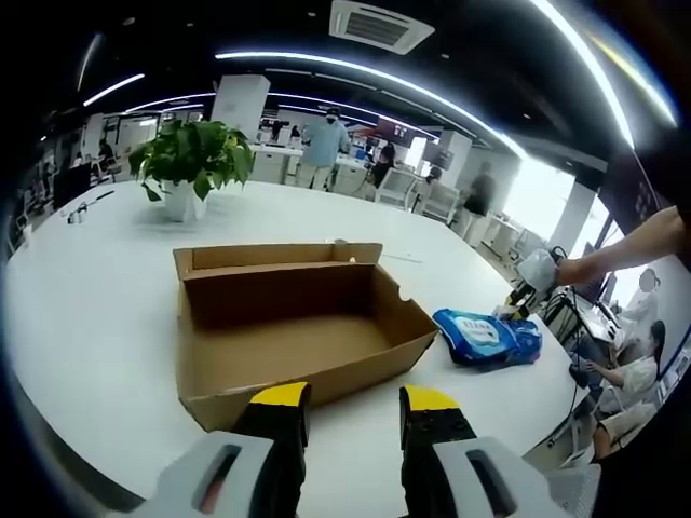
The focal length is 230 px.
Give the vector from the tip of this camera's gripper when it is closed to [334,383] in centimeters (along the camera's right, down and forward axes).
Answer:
(-1.9, 5.2, 8.5)

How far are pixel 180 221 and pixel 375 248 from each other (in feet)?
1.77

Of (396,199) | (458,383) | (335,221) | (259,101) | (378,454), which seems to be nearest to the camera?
(378,454)

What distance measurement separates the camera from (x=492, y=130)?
10.064 ft

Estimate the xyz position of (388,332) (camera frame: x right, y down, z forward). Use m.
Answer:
(0.051, 0.082, 0.349)

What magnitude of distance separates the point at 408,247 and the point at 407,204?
2.25m

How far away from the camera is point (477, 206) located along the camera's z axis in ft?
9.07

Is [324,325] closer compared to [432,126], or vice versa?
[324,325]

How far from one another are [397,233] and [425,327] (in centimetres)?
56.6

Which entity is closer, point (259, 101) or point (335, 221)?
point (335, 221)

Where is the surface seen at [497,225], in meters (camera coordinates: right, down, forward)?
(2.579, -1.017, 3.480)

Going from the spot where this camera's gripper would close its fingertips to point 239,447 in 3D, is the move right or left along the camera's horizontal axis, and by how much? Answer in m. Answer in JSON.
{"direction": "left", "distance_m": 0.032}

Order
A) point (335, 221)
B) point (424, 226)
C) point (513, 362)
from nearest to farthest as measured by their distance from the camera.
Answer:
point (513, 362) → point (335, 221) → point (424, 226)

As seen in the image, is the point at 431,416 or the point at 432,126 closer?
the point at 431,416

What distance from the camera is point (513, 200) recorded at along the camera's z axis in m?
3.68

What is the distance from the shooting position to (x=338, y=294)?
35.9 cm

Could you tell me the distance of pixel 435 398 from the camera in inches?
3.45

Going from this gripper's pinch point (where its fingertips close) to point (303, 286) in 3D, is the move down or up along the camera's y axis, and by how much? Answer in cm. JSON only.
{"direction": "up", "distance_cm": 4.2}

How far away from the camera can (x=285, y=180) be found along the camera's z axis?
10.084 feet

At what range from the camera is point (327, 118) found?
209.6 cm

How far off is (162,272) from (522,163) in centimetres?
550.6

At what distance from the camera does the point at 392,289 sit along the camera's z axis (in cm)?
33.4

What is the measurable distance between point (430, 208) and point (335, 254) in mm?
2924

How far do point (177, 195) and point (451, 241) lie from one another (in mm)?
1053

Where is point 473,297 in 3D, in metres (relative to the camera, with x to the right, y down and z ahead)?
(0.325, 0.045, 0.568)

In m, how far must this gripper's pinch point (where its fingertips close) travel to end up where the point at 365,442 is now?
0.16

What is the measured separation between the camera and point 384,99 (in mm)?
3889
